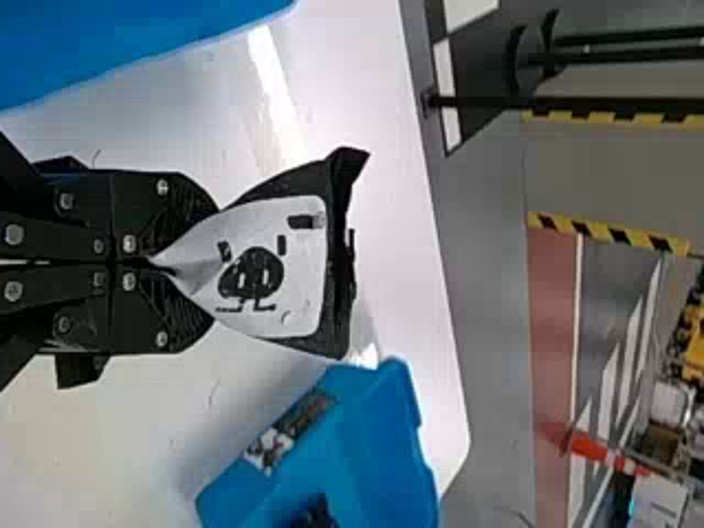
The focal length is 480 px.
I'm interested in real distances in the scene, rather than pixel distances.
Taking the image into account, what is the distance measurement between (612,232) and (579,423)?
301.9 centimetres

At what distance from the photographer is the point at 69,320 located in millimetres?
136

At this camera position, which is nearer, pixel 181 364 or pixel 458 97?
pixel 181 364

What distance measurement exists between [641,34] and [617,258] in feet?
8.707

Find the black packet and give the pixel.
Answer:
[262, 273]

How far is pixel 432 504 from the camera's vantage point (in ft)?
1.921

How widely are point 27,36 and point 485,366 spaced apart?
2.723m

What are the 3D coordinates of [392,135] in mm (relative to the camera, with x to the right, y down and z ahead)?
(42, -131, 482)

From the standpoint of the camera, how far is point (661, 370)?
804.3 cm

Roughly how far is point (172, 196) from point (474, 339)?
2.480 metres

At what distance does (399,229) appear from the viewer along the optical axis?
0.526m

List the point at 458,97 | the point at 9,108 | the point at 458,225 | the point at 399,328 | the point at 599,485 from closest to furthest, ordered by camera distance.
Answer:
1. the point at 9,108
2. the point at 399,328
3. the point at 458,97
4. the point at 458,225
5. the point at 599,485

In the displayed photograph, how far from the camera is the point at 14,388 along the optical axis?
285 millimetres

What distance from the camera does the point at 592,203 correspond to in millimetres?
2320

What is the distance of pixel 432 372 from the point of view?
0.655 metres

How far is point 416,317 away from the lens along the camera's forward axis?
594 mm

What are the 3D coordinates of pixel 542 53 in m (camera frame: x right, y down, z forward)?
(0.878, -0.971, 2.146)

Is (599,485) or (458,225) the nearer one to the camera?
(458,225)
